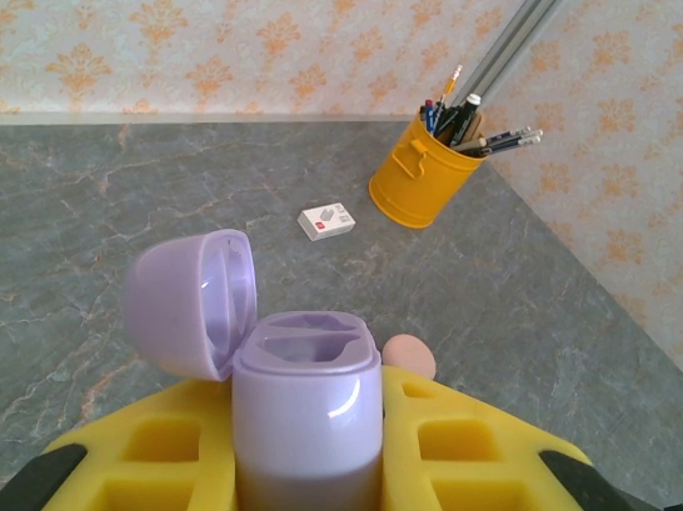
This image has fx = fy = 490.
### To pick up the yellow pencil cup at pixel (423, 173), how wide is it across? Roughly is fine.
around 8 centimeters

### How far is the lilac charging case at pixel (303, 367) from the small white box at pixel (328, 220)? Roughly is fine.
around 45 centimeters

### what depth is the small white box at pixel (328, 220) at
Roughly is fine.
around 51 centimeters

